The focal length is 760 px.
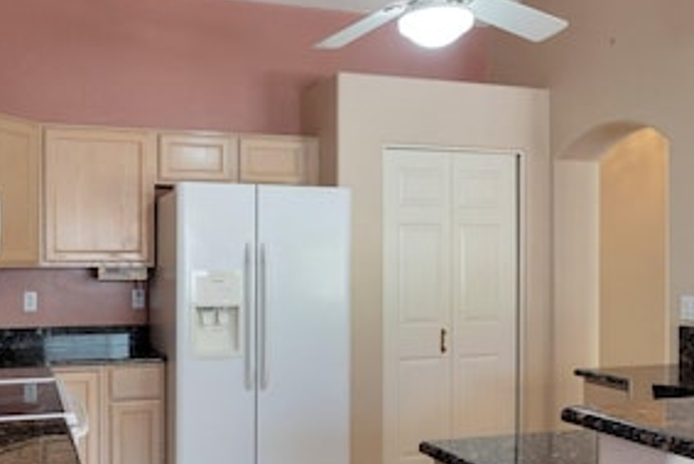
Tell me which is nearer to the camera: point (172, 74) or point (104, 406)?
point (104, 406)

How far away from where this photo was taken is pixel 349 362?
414 cm

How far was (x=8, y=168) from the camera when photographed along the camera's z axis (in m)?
3.70

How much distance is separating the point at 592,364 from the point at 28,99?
3.78 m

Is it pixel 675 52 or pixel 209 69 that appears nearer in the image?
pixel 675 52

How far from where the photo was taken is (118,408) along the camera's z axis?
3.84 meters

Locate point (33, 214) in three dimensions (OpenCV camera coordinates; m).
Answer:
(-1.66, -0.09, 3.84)

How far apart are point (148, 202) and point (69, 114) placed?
74cm

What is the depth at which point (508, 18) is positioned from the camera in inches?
112

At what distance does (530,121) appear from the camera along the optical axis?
4773mm

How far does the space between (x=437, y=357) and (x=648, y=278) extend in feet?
4.56

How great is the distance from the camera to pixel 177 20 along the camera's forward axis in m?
4.55

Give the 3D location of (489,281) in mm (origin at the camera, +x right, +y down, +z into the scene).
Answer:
(834, 305, 4675)

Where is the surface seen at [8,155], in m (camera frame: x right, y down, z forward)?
(-1.72, -0.38, 3.69)

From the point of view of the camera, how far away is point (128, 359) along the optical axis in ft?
13.1

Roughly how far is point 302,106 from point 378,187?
825 millimetres

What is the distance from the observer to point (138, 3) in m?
4.45

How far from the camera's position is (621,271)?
5.02 meters

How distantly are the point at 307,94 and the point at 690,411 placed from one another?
3.68 meters

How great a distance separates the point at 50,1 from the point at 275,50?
1369mm
